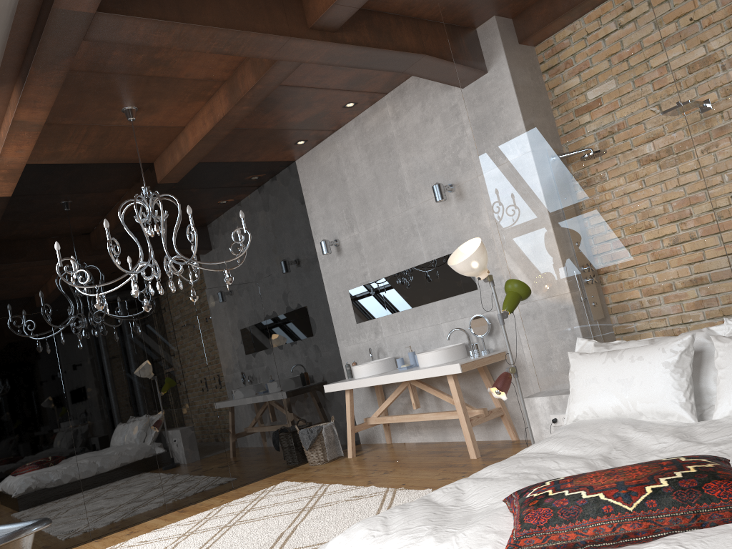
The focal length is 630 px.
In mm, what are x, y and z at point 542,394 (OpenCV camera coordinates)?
(1155, 789, 4154)

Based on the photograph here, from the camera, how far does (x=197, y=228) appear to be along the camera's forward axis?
657 cm

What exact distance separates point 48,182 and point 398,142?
3.25 m

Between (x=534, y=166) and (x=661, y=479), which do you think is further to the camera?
(x=534, y=166)

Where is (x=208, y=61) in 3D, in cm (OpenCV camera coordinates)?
(-116, -157, 466)

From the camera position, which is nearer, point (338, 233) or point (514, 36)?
point (514, 36)

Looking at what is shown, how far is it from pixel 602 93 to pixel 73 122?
4.01 m

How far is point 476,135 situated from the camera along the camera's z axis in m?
4.50

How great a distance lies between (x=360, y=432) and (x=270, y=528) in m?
2.84

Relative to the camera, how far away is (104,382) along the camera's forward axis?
570cm

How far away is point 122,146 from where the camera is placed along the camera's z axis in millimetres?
5841

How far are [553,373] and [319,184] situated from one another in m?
3.83

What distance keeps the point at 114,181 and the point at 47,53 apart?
8.97 ft

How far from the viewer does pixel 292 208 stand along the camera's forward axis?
24.0 ft

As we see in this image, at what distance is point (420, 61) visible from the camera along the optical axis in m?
4.82

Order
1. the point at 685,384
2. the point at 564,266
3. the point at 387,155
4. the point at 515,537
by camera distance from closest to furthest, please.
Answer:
the point at 515,537, the point at 685,384, the point at 564,266, the point at 387,155

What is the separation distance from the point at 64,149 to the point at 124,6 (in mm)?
2655

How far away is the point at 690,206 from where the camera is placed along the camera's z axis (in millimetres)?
3404

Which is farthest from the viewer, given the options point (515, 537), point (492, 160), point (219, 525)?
point (219, 525)

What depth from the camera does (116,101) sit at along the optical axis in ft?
16.2

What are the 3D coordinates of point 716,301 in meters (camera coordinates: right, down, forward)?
(1.86, 0.14, 3.36)

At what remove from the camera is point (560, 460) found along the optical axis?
273 cm
